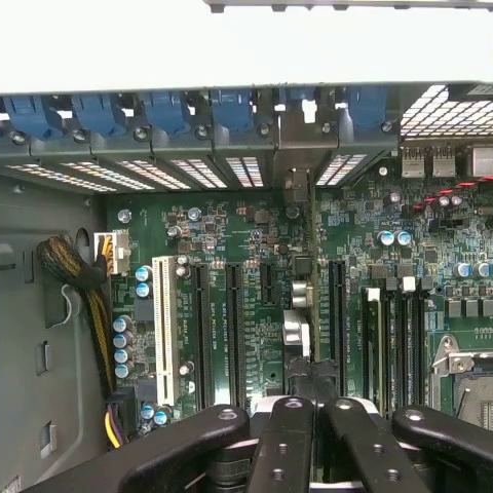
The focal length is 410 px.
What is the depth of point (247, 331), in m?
0.243
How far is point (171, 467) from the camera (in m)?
0.086
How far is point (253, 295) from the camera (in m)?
0.243
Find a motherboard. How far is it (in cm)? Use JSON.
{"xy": [455, 305], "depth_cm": 23.8}
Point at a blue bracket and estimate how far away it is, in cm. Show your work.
Position in the image: (99, 113)
Edge pixels: (76, 115), (124, 115)
Apparent span = 124 - 76 = 48 px
Physical span ≈ 1.4 cm
Depth = focal length * physical span / apparent span = 410 * 1.4 / 48 = 12.0 cm
